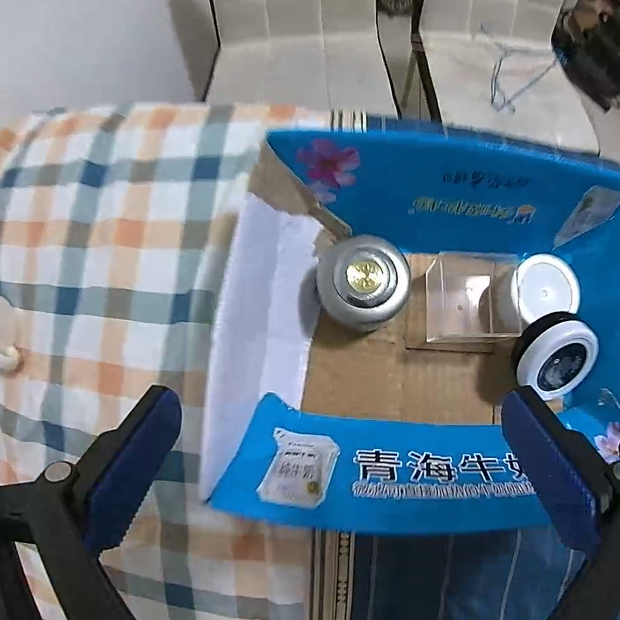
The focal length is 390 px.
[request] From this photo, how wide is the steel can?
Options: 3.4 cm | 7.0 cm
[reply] 7.0 cm
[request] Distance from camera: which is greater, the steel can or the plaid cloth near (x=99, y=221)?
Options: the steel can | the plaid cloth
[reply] the plaid cloth
